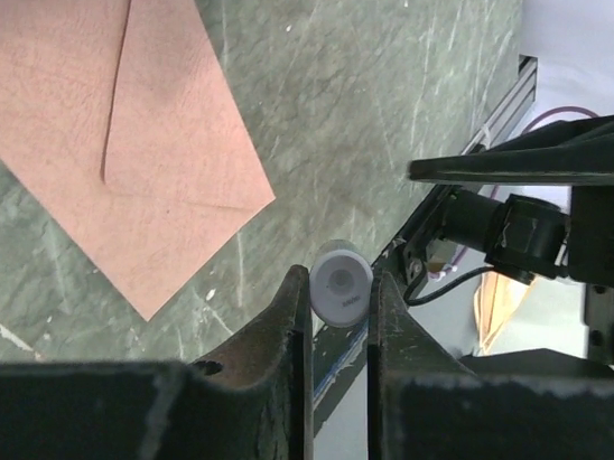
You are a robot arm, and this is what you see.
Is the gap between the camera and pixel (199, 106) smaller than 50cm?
Yep
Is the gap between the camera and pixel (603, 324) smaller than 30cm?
Yep
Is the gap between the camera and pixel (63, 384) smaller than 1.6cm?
Nope
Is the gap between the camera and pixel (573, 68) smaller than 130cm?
Yep
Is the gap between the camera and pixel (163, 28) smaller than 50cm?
Yep
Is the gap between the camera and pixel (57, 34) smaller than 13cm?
Nope
